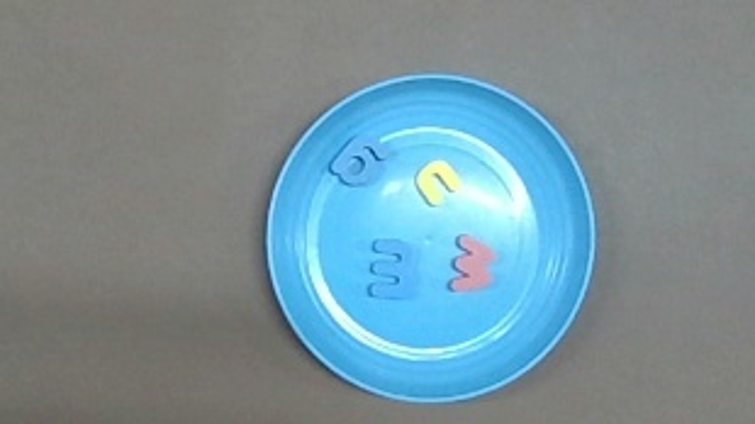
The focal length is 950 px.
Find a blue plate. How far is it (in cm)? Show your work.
Position in the image: (429, 240)
Endpoints: (266, 238), (593, 238)
Size in pixels = 593 - 266 = 327 px
Actual size ≈ 19.7 cm
Distance = focal length × actual size / size in pixels = 950 × 19.7 / 327 = 57.2 cm
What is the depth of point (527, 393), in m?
0.60
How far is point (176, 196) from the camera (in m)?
0.59
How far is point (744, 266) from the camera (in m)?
0.59
